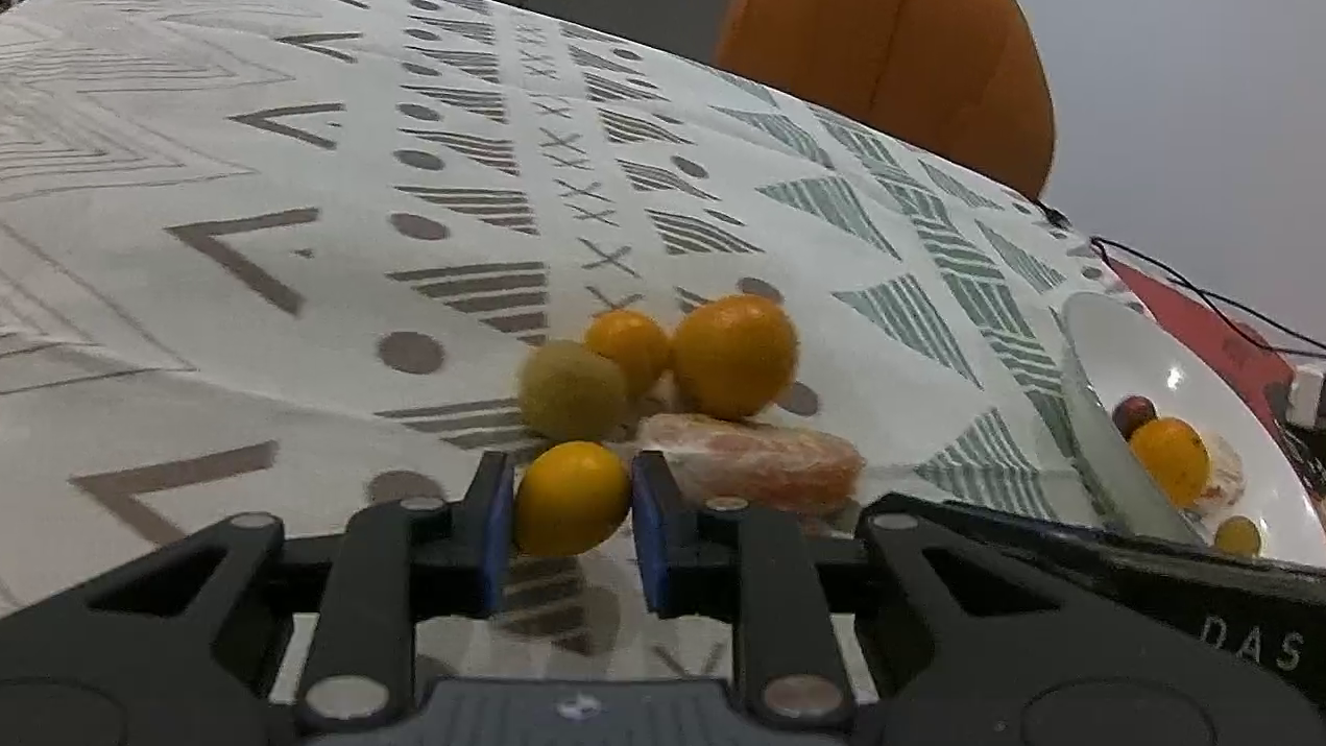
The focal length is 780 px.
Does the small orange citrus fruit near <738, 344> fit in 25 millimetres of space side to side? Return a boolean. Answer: False
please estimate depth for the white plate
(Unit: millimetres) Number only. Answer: 328
